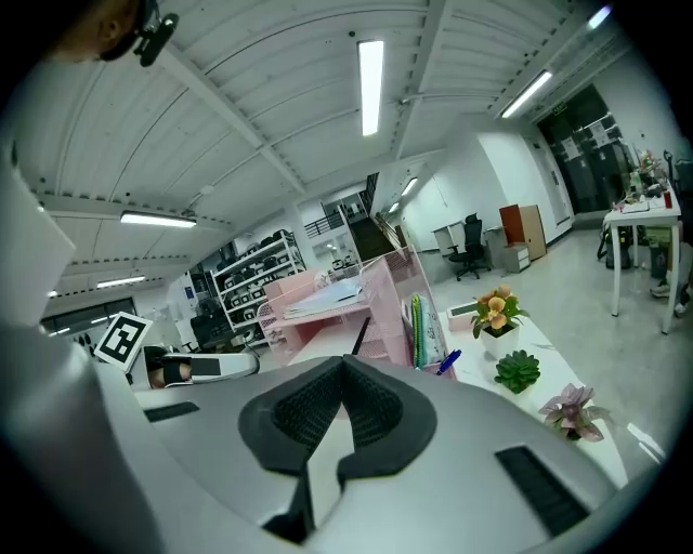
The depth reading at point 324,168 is 2.8 m.
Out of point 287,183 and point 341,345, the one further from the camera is point 287,183.
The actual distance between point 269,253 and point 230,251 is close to 1.9 m.
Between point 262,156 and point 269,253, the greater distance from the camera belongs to point 269,253.
